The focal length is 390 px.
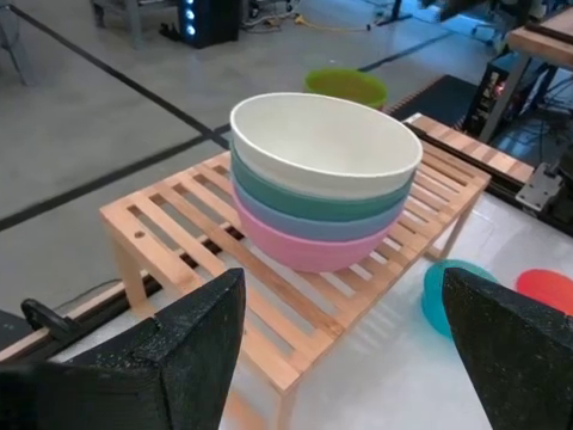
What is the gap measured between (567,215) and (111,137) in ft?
7.69

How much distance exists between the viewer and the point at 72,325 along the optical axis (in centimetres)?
45.6

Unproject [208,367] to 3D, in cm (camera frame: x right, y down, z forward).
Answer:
(-1.5, 3.0, 7.8)

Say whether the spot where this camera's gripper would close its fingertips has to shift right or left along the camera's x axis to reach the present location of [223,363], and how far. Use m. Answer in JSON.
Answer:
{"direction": "left", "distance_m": 0.031}

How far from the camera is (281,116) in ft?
1.14

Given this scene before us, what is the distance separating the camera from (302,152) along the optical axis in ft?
1.20

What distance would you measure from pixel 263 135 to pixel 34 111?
106.82 inches

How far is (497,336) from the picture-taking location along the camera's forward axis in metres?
0.08

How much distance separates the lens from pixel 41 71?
9.510 feet

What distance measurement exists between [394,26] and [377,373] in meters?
4.89

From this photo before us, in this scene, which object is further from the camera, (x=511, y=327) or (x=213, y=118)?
(x=213, y=118)

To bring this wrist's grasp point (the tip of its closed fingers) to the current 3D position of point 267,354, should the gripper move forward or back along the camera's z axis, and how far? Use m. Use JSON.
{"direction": "forward", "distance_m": 0.180}

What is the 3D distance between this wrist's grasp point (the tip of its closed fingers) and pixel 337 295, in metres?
0.23

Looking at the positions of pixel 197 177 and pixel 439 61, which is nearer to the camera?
pixel 197 177

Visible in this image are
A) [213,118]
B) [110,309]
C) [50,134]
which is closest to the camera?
[110,309]

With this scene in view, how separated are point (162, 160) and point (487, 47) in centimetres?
408.1

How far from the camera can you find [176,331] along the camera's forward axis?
2.72 inches

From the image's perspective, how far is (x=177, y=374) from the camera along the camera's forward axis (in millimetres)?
64

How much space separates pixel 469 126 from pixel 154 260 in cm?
277.3

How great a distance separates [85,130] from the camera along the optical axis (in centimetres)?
239.7

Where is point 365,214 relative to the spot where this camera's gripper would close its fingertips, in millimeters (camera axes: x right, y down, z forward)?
(39, -21, 160)

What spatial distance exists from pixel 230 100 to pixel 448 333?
8.562ft

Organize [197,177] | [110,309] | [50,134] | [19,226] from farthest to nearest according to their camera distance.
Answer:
[50,134] → [19,226] → [110,309] → [197,177]

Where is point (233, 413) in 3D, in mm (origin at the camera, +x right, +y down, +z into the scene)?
(-57, 217, 422)

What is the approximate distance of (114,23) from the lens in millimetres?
3738

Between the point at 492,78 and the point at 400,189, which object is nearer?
the point at 400,189

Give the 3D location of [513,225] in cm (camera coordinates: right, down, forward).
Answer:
(43.6, 1.9, 71.1)
